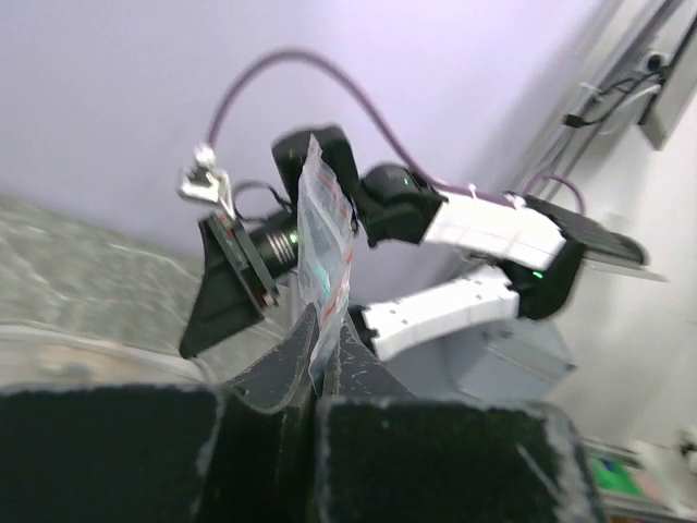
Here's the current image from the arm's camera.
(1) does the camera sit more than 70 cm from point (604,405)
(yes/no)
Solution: yes
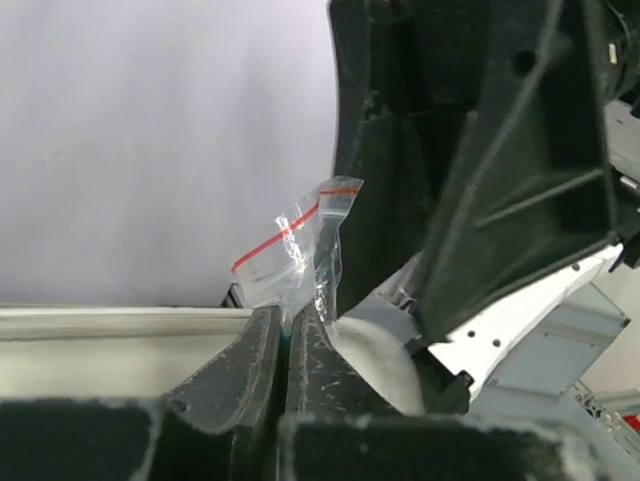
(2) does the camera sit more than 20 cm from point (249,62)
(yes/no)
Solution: yes
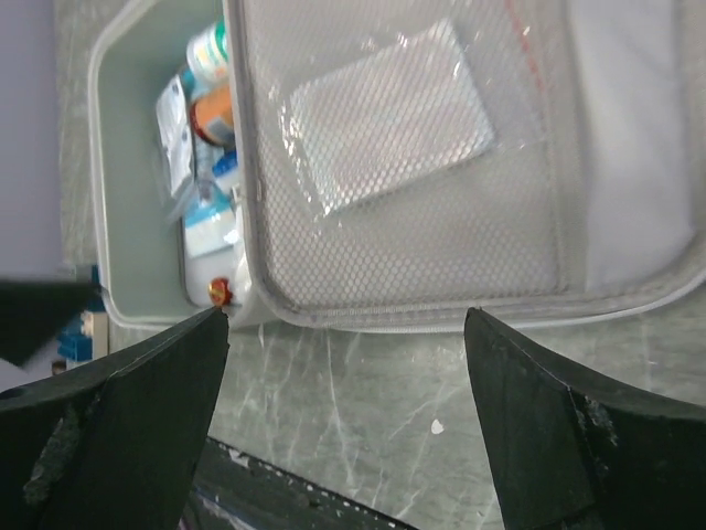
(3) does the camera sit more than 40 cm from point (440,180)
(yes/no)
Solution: no
